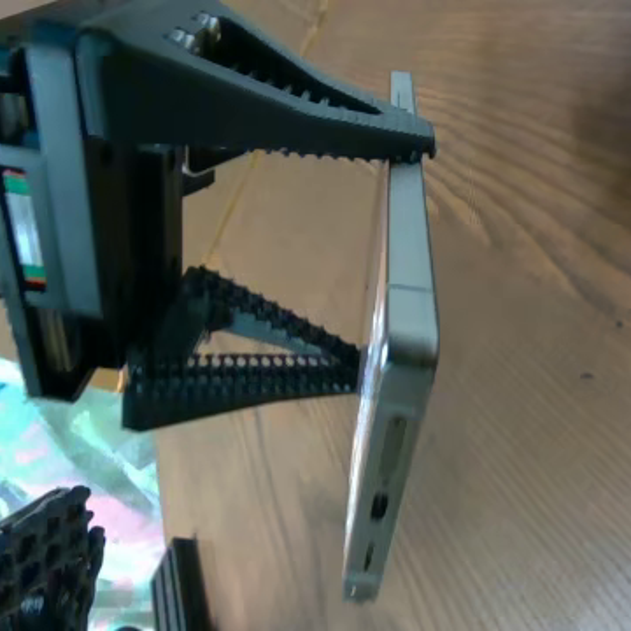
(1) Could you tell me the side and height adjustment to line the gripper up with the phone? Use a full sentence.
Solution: The sideways and vertical offset from the gripper's axis to the phone is 0 inches to the right and 1 inch up.
